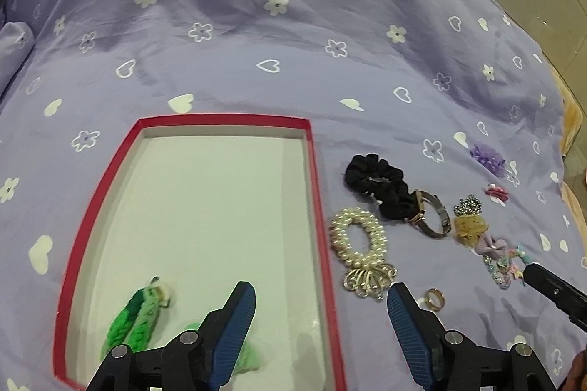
The physical length of the black scrunchie comes to roughly 9.2 cm.
The black scrunchie appears at a camera distance of 27.8 cm.
